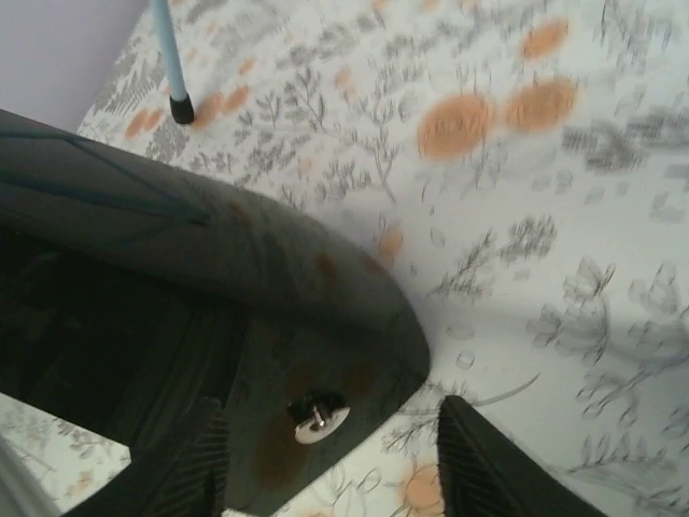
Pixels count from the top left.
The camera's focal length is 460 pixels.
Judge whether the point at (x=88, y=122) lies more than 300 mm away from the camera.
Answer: Yes
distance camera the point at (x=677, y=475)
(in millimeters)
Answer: 127 mm
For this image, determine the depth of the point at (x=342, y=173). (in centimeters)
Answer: 26.2 cm
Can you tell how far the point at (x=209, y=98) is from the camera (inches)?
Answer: 16.4 in
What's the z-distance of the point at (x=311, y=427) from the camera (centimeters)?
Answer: 16.5 cm
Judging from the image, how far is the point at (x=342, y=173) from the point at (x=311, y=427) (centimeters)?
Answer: 14.6 cm
